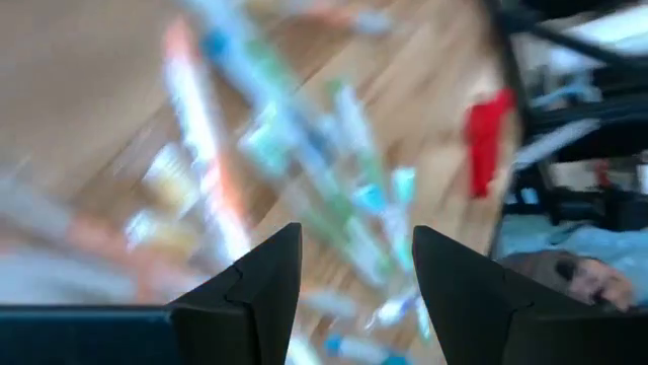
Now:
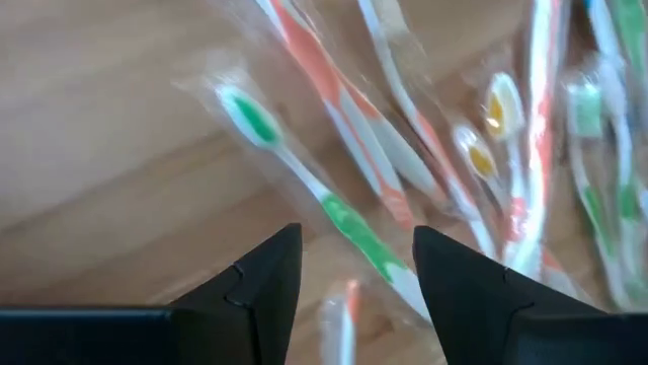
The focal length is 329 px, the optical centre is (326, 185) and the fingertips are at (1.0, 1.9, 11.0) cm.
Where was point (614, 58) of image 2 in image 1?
[274, 93]
